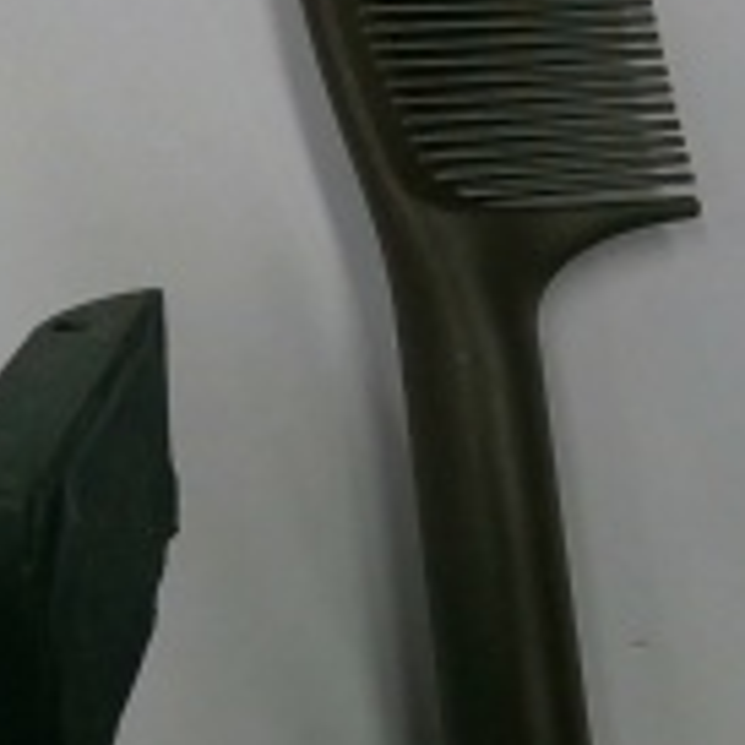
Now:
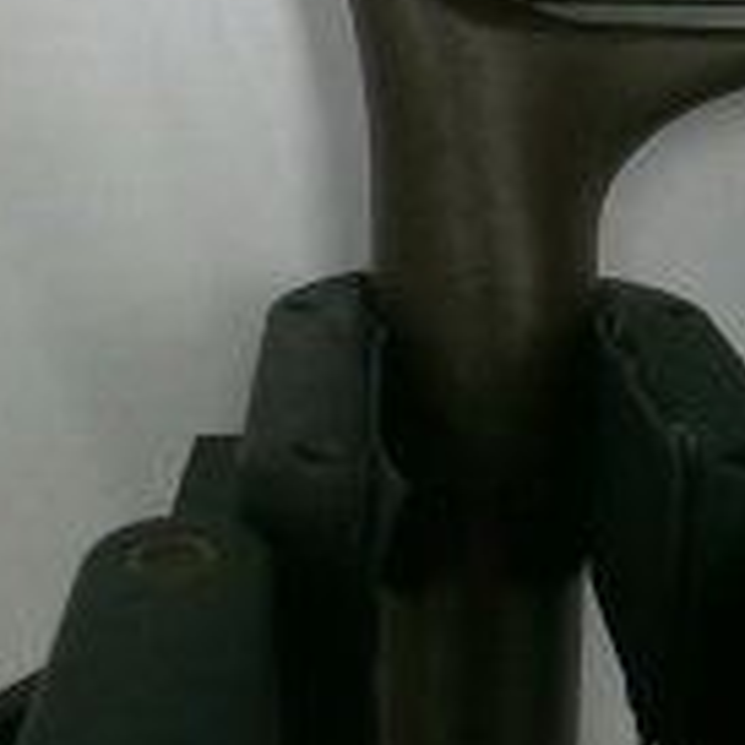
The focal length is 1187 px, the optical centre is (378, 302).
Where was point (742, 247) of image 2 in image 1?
[628, 347]
